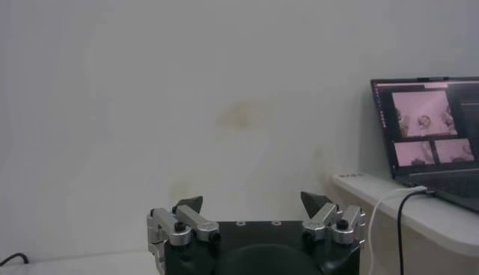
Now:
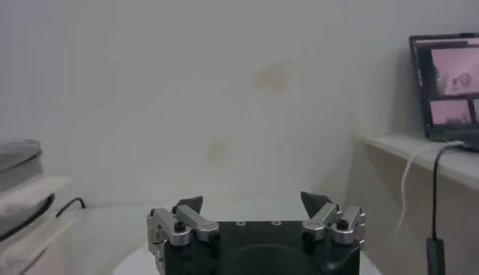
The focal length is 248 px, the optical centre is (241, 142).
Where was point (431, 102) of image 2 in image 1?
[395, 144]
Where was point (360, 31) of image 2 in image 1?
[323, 73]
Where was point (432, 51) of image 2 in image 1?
[393, 94]
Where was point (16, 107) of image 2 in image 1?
out of view
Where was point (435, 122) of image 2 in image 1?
[400, 163]
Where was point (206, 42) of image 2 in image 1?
[169, 83]
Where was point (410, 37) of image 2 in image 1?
[371, 81]
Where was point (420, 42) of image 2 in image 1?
[381, 85]
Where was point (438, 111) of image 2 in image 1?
[403, 153]
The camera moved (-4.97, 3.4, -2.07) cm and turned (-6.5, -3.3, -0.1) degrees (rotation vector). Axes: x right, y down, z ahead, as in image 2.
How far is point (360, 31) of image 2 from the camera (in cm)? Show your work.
Same point in image 1: (323, 73)
Lens distortion: small
Without the rotation = (323, 73) rotated by (6.5, 3.3, 0.1) degrees = (343, 40)
Parallax in x = 343 - 360 = -17 px
Pixels from centre = 343 - 241 = 102 px
Depth = (focal length * move right - pixels from centre * move ahead) / parallax = (248 * (-4.97) - 102 * (-2.07)) / (-17) = (-1232.56 - (-211.14)) / (-17) = -1021.42 / (-17) = 60.1 cm
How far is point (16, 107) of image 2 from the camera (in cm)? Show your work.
Same point in image 1: out of view, so can't triangulate
Depth by eye ~ 59.2 cm
